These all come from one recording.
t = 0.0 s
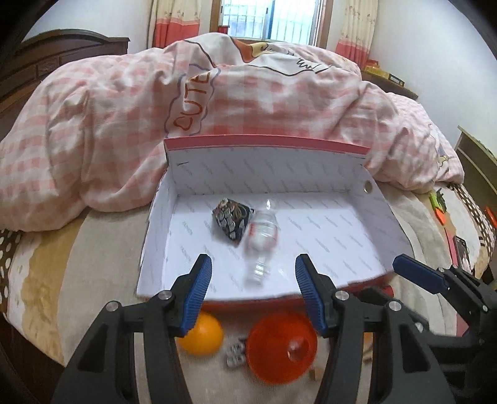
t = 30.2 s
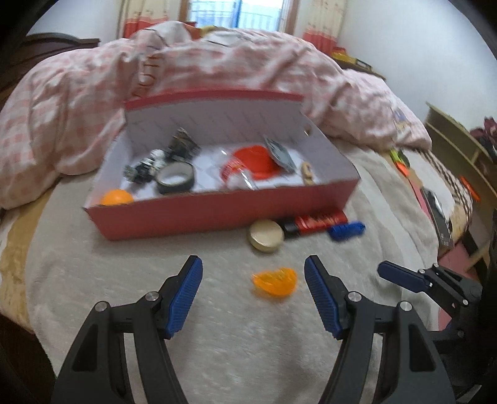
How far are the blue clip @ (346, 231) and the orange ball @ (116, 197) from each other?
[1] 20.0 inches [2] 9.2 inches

2

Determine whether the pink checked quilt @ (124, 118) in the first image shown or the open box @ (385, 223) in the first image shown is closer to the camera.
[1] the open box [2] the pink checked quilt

2

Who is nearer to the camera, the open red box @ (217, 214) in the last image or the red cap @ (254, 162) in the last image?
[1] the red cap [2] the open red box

2

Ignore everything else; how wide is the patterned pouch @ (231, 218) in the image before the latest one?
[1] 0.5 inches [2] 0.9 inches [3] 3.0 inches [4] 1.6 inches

4

